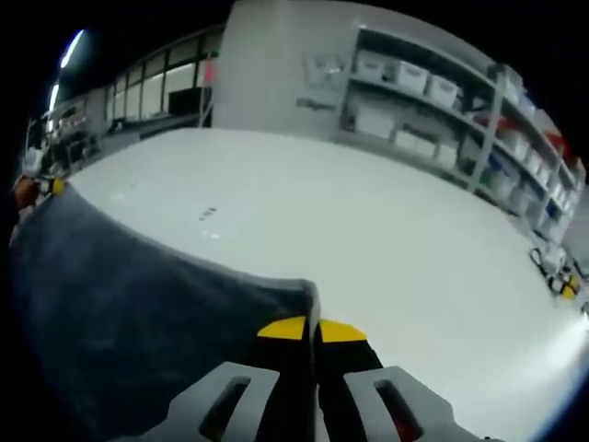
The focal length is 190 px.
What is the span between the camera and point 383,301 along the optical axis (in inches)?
5.66

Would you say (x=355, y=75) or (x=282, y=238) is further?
(x=355, y=75)

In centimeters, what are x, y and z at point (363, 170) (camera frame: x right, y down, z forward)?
(13.3, -14.0, 43.9)

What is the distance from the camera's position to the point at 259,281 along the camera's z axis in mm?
143

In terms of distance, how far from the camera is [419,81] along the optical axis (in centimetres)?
106.8

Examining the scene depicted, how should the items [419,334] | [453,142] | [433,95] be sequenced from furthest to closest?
[453,142], [433,95], [419,334]

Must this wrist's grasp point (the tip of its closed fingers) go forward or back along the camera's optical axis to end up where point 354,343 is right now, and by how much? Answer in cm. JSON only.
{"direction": "back", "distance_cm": 4.8}

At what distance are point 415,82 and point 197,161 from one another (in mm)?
1731

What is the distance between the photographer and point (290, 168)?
0.362m

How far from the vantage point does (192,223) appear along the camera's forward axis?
0.184m

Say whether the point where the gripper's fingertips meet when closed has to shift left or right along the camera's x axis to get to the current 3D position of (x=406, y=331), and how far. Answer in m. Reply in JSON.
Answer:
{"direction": "right", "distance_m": 0.064}

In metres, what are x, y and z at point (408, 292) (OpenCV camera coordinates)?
(0.092, 0.057, 0.155)

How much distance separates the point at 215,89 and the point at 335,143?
1.769 metres

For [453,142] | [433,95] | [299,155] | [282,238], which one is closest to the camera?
[282,238]

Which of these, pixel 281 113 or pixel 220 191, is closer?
pixel 220 191

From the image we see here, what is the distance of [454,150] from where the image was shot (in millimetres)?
1508

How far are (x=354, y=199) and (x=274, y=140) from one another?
0.411 metres

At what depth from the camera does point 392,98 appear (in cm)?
167.6

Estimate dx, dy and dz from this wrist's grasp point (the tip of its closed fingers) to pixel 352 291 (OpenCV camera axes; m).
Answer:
(0.026, -0.006, 0.022)

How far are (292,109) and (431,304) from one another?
2.421m

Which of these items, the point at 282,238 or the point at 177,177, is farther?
the point at 177,177

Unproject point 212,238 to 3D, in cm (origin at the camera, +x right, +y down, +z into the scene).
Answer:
(-9.1, 0.9, 17.1)

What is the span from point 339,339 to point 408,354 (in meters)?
0.070

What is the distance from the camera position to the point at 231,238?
0.177 meters

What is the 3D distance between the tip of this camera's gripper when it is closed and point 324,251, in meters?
0.066

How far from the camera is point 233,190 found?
0.256m

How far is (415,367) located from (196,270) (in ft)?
0.603
